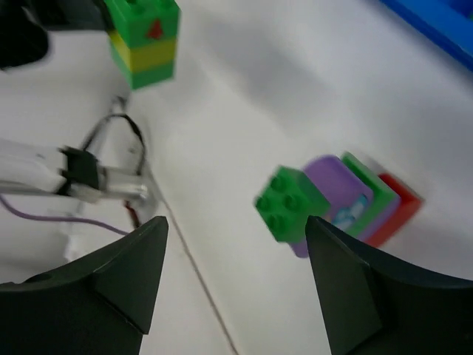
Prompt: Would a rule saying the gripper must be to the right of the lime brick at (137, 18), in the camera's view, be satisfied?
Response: Yes.

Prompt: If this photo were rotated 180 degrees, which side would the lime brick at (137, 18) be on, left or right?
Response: Right.

